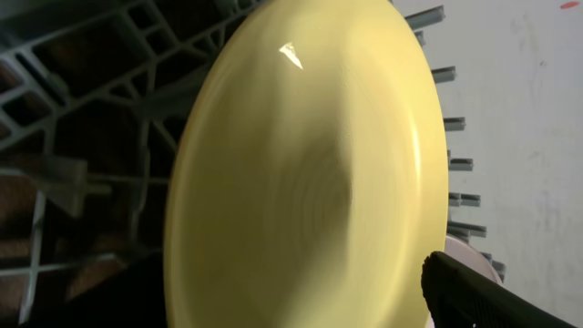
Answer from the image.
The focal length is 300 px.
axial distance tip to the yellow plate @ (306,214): 0.035 meters
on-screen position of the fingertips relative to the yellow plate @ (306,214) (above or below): below
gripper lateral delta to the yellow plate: right: 0.006 meters
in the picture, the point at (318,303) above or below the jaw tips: below
